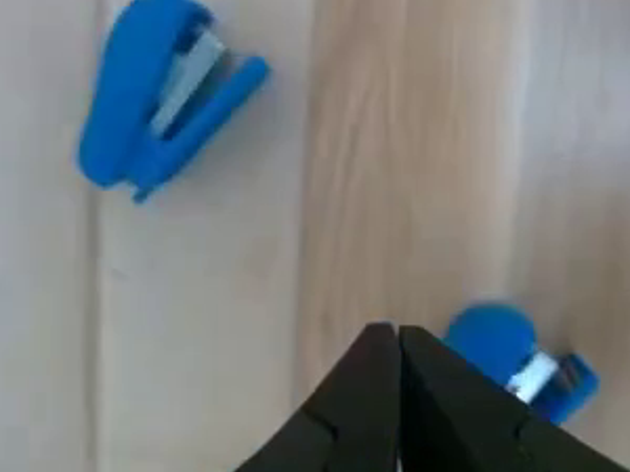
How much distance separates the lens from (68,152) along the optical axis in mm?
149

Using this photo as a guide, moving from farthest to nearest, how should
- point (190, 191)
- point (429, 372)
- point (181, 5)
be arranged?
point (190, 191)
point (181, 5)
point (429, 372)

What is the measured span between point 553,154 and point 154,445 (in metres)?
0.11

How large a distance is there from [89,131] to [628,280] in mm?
110

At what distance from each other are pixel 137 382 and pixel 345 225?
0.194 ft

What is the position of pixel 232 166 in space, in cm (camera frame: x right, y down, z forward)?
(-1.7, -1.5, 14.4)

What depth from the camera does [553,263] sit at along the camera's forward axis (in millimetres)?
137

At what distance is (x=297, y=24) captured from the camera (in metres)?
0.14

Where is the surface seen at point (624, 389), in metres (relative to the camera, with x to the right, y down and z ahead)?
(0.064, 0.031, 0.138)

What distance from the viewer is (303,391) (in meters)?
0.15

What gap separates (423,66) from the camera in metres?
0.14

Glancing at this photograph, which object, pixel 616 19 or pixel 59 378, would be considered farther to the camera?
pixel 59 378

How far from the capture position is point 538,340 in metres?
0.14

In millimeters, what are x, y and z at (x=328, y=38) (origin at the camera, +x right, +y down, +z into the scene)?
(3, -40, 137)

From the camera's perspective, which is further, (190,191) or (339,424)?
(190,191)

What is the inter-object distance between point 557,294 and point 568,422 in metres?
0.03

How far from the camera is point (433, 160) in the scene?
138 millimetres

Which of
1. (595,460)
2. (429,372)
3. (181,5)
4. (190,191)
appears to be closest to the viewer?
(595,460)

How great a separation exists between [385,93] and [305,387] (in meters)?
0.06

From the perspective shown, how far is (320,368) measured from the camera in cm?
14.7

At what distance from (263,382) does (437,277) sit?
1.74 inches

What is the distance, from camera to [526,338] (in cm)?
13.6

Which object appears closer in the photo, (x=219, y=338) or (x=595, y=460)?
(x=595, y=460)
